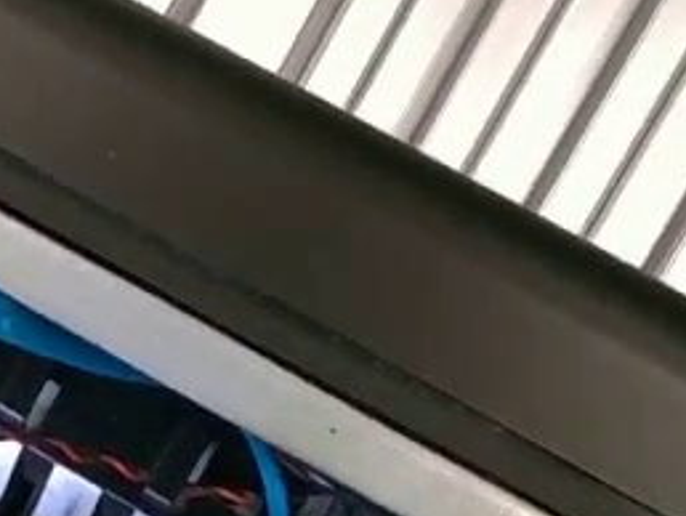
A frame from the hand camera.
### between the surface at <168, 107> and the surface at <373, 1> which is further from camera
Looks like the surface at <373, 1>.

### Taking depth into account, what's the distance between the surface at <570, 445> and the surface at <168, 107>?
Around 0.077 m.

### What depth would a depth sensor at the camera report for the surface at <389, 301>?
That's 0.156 m.

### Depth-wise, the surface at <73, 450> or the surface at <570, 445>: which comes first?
The nearer one is the surface at <570, 445>.

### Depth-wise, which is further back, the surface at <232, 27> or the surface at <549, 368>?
It would be the surface at <232, 27>.

